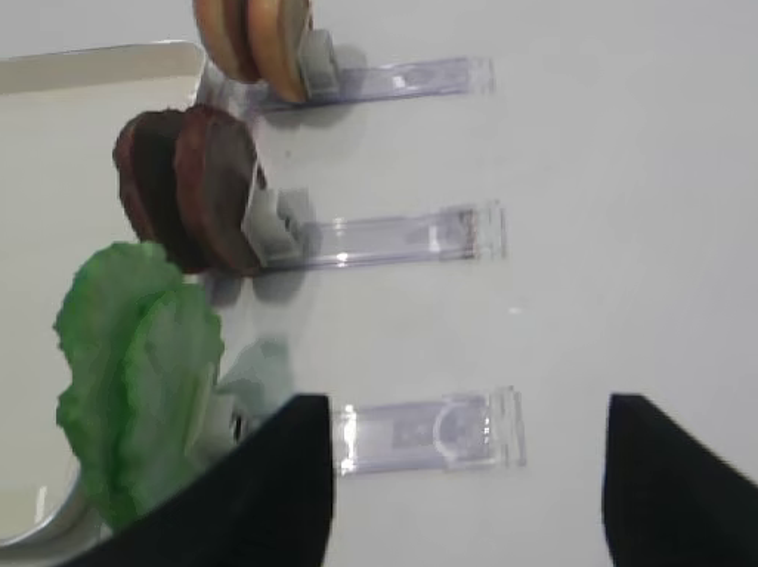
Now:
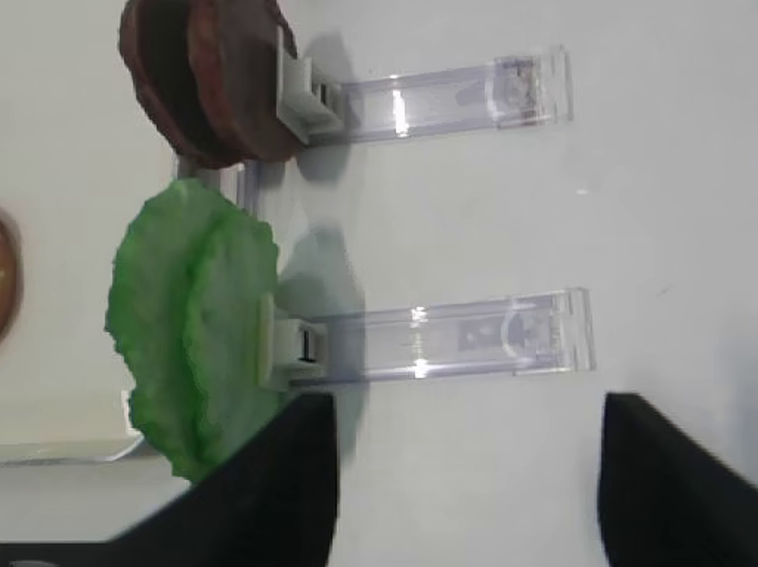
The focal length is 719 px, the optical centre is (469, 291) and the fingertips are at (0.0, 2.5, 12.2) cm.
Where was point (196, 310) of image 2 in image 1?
[142, 337]
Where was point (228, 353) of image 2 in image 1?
[162, 396]
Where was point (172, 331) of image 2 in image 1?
[115, 352]
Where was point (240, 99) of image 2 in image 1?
[212, 199]
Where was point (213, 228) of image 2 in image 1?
[170, 289]
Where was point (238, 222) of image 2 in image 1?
[194, 295]
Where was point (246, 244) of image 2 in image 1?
[196, 318]
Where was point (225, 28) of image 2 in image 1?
[209, 145]
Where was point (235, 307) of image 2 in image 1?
[177, 360]
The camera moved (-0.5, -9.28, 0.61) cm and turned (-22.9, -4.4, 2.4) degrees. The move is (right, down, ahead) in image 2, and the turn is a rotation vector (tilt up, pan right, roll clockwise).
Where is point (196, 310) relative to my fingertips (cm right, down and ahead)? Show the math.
Match in image 1: (142, 337)
Lens distortion: small
Without the rotation = (142, 337) rotated by (22.9, 4.4, -2.4) degrees = (188, 57)
Disparity in y = 57 − 310 = -253 px
Pixels from centre = 57 − 291 = -234 px
Depth = (focal length × move down − pixels from centre × move ahead) / disparity = (719 × (-9.28) − (-234) × 0.61) / (-253) = (-6672.32 − (-142.74)) / (-253) = -6529.58 / (-253) = 25.8 cm
Right of the camera = (x − centre x) × depth / focal length = (196 − 469) × 25.8 / 719 = -9.8 cm
Down from the camera = (y − centre y) × depth / focal length = (310 − 291) × 25.8 / 719 = 0.7 cm
Offset = (right, down, depth) − fingertips = (-9.8, 0.7, 25.8) − (0.0, 2.5, 12.2) = (-9.8, -1.8, 13.6) cm
Would the fingertips close on that exact spot? no
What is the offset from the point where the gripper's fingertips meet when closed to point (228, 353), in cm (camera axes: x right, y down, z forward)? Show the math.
Match in image 1: (162, 396)
Lens distortion: small
Without the rotation = (162, 396) rotated by (22.9, 4.4, -2.4) degrees = (219, 117)
Disparity in y = 117 − 353 = -236 px
Pixels from centre = 117 − 291 = -174 px
Depth = (focal length × move down − pixels from centre × move ahead) / disparity = (719 × (-9.28) − (-174) × 0.61) / (-236) = (-6672.32 − (-106.14)) / (-236) = -6566.18 / (-236) = 27.8 cm
Right of the camera = (x − centre x) × depth / focal length = (228 − 469) × 27.8 / 719 = -9.3 cm
Down from the camera = (y − centre y) × depth / focal length = (353 − 291) × 27.8 / 719 = 2.4 cm
Offset = (right, down, depth) − fingertips = (-9.3, 2.4, 27.8) − (0.0, 2.5, 12.2) = (-9.3, -0.1, 15.6) cm
Would the fingertips close on that exact spot? no
